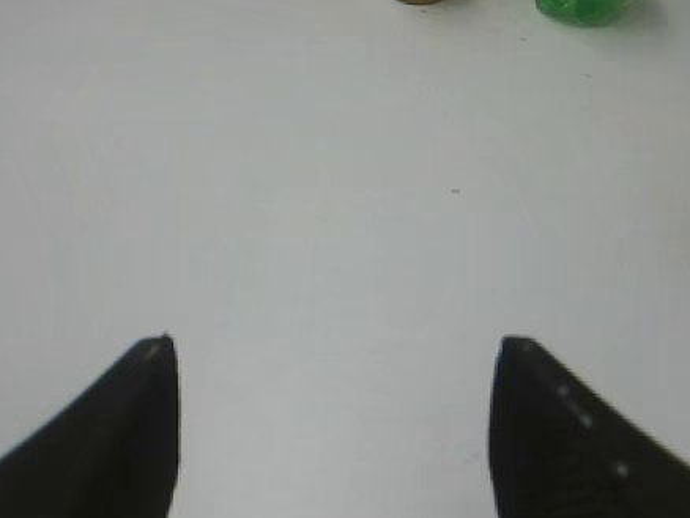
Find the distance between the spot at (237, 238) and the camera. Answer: 40.1 cm from the camera.
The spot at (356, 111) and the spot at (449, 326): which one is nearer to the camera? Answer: The spot at (449, 326).
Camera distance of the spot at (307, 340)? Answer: Estimated at 37.1 cm.
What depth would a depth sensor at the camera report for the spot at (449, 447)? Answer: It's roughly 34.6 cm from the lens.
